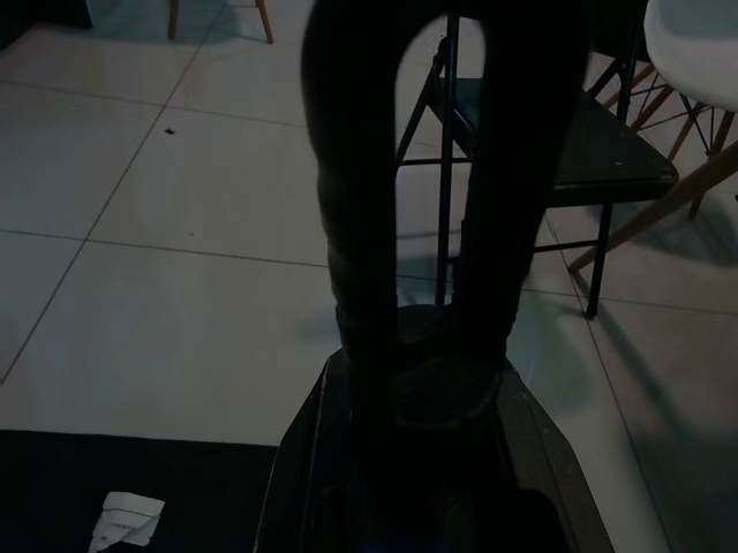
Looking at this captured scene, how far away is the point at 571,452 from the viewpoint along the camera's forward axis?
7.1 centimetres

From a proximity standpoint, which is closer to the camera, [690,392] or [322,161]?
[322,161]

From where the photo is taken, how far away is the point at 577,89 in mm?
57

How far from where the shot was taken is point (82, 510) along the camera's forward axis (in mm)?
658

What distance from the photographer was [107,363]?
0.81 m

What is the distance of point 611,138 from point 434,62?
1.136 feet

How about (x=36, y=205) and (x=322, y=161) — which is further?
(x=36, y=205)

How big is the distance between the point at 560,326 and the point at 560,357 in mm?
80

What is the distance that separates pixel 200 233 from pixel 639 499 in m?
0.98

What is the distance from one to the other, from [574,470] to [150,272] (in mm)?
988

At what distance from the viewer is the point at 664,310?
1083 millimetres

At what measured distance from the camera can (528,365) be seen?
0.93 meters

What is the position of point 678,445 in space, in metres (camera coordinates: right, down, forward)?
(0.571, 0.319, 0.861)

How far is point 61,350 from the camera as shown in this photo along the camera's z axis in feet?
2.66

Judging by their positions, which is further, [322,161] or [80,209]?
[80,209]

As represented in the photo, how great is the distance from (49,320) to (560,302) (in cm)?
102.1

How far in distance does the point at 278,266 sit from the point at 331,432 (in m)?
0.95

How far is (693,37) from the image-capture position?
3.505ft

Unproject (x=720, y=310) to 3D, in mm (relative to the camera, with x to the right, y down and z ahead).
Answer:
(837, 92, 1114)

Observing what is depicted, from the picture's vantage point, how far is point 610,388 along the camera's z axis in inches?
36.02

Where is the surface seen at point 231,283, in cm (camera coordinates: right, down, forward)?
(-27.6, 2.5, 95.3)
